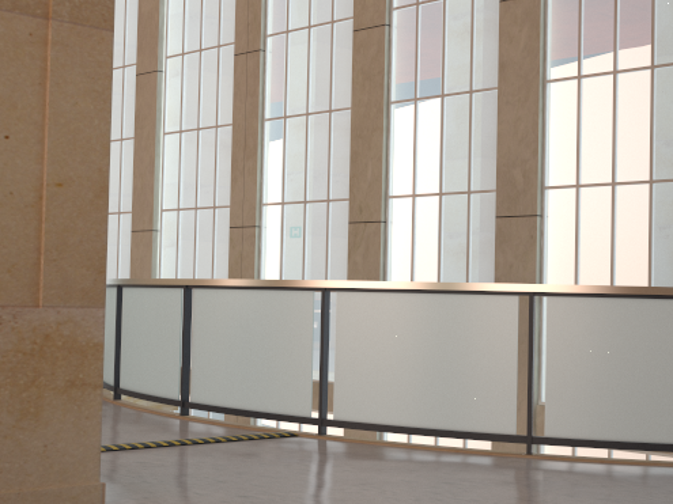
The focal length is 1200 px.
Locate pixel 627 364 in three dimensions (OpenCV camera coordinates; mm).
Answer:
(2912, 1133, 12321)

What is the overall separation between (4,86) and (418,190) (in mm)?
13171

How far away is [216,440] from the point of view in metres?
12.7

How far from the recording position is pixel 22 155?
836cm

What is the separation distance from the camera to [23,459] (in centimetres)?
832

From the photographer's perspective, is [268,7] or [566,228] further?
[268,7]

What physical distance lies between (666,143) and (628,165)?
26.1 inches

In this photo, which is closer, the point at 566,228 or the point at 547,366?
the point at 547,366

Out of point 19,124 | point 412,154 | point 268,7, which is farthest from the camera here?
point 268,7

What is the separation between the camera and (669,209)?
57.7ft

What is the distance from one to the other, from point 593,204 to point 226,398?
274 inches

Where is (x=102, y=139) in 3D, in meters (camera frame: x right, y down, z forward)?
(-1.73, -0.84, 8.82)

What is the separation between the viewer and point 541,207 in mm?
19080

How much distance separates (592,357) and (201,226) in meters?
13.8

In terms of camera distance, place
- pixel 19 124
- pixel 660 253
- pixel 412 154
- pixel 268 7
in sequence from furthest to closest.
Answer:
pixel 268 7 > pixel 412 154 > pixel 660 253 > pixel 19 124

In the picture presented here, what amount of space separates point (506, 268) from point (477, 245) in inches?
31.6

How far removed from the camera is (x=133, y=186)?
1043 inches

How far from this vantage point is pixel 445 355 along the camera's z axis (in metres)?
12.9

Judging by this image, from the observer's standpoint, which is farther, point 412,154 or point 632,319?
point 412,154

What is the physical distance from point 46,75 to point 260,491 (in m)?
3.70

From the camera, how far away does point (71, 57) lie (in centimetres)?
864

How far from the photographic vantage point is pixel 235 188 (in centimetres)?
2407

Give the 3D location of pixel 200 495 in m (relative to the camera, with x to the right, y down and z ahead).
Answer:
(-1.07, 1.90, 9.37)
